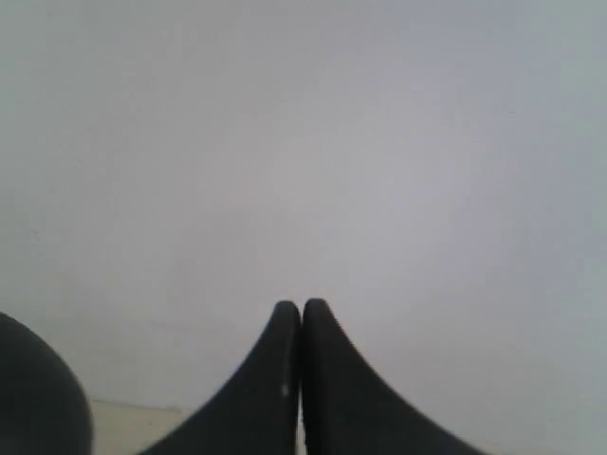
the bare wall at 303,142 distance from lens ... 23 in
more remote of the spot at 458,57 and the spot at 568,290 ... the spot at 568,290
measured depth of the spot at 97,304 ... 27 in
sensor-to-spot at 438,281 distance ... 25 in
